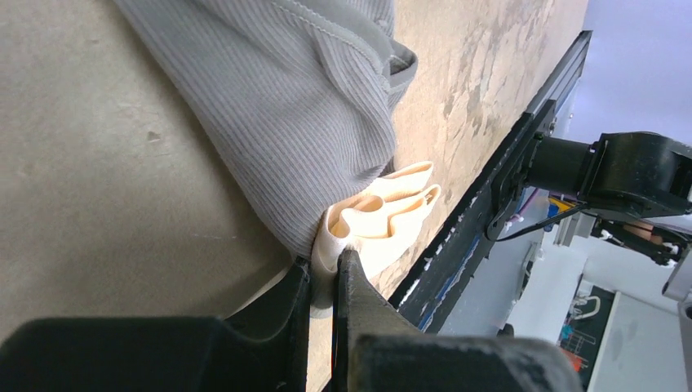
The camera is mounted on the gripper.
the grey fabric at (289, 69) left or right of hand ... left
the grey fabric at (289, 69) offset from the gripper tips along pointing direction ... 1.6 cm
